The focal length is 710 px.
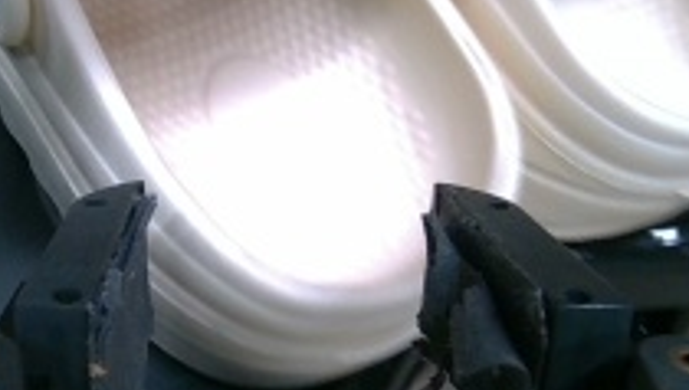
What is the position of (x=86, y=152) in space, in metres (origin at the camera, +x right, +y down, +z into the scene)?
(-0.052, -0.009, 0.137)

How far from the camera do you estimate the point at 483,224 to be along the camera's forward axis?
9.6cm

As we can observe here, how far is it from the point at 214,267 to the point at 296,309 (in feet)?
0.059

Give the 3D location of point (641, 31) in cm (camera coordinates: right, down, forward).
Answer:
(7.7, -4.3, 20.3)

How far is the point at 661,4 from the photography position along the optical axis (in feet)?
0.673

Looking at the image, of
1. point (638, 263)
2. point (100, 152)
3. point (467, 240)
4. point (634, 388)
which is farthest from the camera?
point (638, 263)

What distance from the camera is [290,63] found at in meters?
0.170

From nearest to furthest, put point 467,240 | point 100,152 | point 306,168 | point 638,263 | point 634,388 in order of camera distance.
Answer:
1. point 634,388
2. point 467,240
3. point 100,152
4. point 306,168
5. point 638,263

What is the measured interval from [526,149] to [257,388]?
8.2 cm

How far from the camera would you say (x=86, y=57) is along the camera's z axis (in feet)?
0.429

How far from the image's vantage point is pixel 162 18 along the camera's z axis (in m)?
0.164

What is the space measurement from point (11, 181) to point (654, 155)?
0.154 m

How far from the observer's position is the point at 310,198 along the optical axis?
15.5 centimetres

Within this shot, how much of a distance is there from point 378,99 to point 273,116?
25mm

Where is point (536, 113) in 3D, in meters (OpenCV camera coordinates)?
(0.042, -0.018, 0.170)

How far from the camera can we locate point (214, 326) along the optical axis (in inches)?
5.45

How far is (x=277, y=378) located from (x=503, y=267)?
0.075 meters

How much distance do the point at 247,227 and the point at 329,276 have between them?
0.020 m

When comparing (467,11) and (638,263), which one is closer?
(467,11)

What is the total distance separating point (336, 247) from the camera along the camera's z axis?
0.486ft

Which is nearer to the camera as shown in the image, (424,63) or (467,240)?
(467,240)

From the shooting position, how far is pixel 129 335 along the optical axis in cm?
8.7
